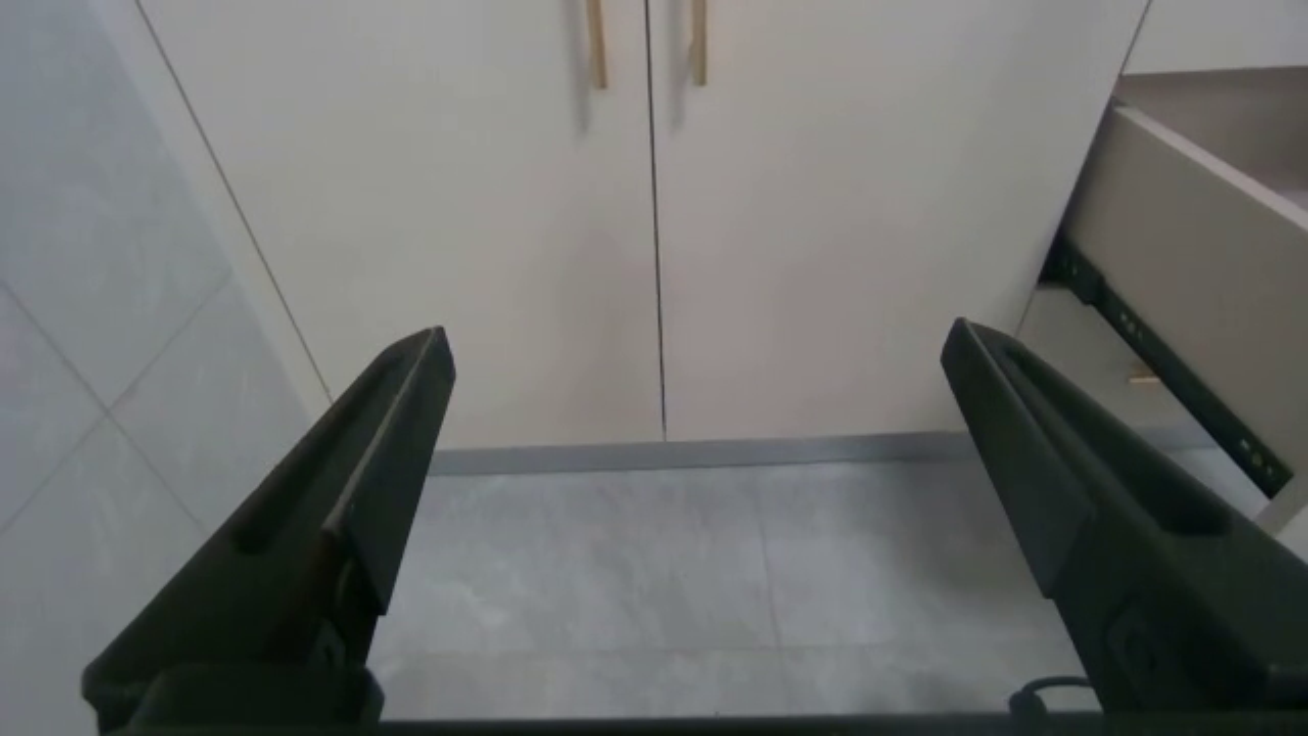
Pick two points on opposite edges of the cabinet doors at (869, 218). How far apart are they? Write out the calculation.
True size ≈ 41.6 cm
Opposite edges: (659, 218), (1059, 218)
Apparent size = 1059 − 659 = 400 px
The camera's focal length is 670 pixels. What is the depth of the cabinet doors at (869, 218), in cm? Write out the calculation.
Depth = focal length × true size ÷ apparent size = 670 × 41.6 ÷ 400 = 69.7 cm
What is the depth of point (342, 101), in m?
0.584
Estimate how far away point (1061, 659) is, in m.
0.792
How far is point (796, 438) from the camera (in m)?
0.981
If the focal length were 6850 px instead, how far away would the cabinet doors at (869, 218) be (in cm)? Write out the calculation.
Depth = focal length × true size ÷ apparent size = 6850 × 41.6 ÷ 400 = 712.4 cm
